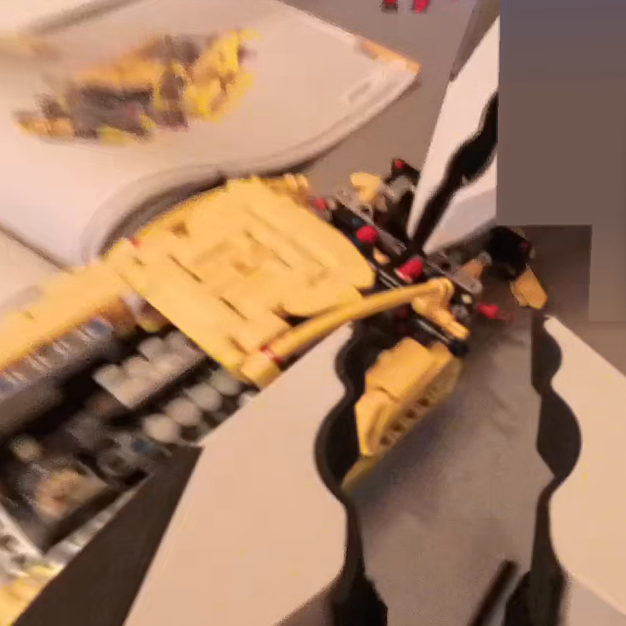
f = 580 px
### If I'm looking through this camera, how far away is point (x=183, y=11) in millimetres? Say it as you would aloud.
Four hundred forty-five millimetres

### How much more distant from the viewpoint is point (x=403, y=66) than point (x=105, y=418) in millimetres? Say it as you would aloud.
One hundred ninety-four millimetres

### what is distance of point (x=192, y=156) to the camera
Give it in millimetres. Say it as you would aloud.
Three hundred eight millimetres

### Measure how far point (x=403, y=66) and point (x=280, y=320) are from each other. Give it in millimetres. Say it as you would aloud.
Two hundred seventy-seven millimetres

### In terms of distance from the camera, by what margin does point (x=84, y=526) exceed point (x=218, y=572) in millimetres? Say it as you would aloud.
One hundred twenty-one millimetres

